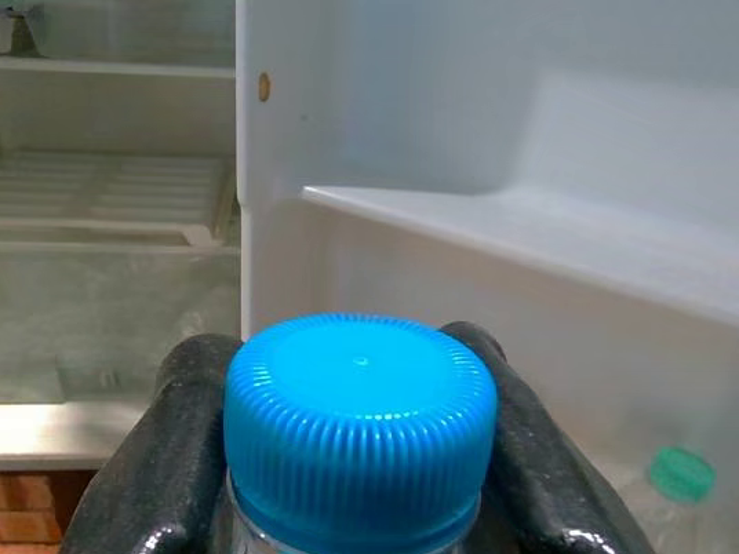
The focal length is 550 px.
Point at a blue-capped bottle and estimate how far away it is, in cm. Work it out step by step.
Location: (360, 416)
Opposite edges: (229, 487), (480, 487)
Size in pixels = 480 − 229 = 251 px
True size ≈ 2.9 cm
Distance from the camera = focal length × true size ÷ size in pixels = 550 × 2.9 ÷ 251 = 6.4 cm
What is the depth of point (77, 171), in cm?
71.2
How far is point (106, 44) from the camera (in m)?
0.50
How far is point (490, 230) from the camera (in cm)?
28.7
